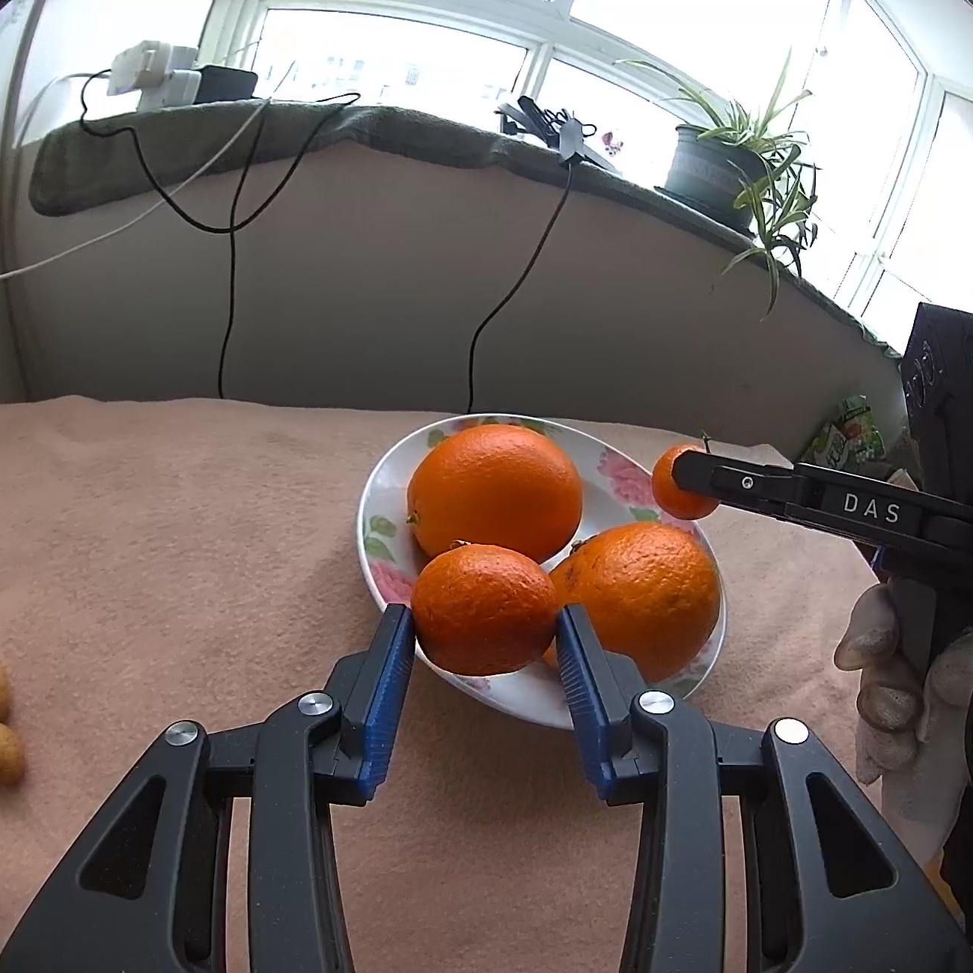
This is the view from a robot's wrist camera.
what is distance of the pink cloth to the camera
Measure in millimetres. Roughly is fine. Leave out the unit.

174

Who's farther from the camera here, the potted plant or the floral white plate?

potted plant

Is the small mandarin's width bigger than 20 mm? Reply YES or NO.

YES

